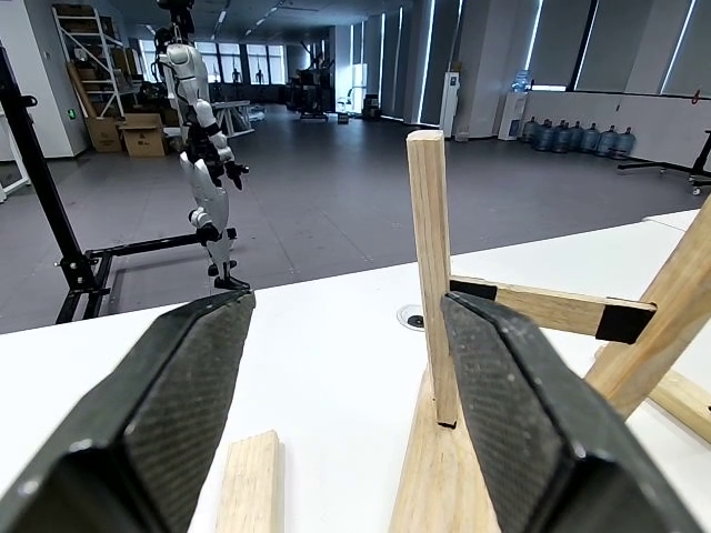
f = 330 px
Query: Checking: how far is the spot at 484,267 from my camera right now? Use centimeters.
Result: 55.6
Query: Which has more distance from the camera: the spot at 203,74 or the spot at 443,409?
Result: spot at 203,74
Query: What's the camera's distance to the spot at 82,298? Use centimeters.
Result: 150.0
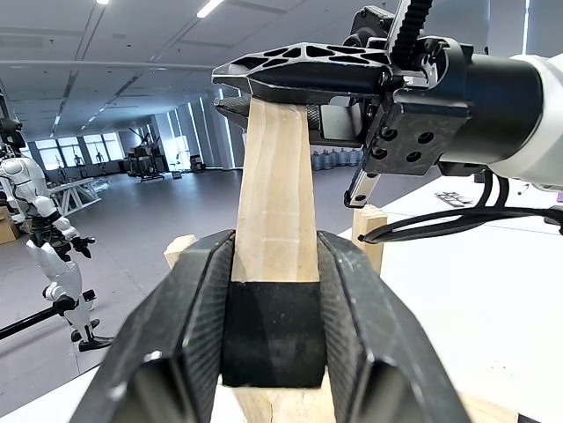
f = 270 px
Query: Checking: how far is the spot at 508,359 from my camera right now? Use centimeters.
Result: 34.0
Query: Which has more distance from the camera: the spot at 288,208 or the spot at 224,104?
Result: spot at 224,104
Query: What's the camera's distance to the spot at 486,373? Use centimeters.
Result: 32.8
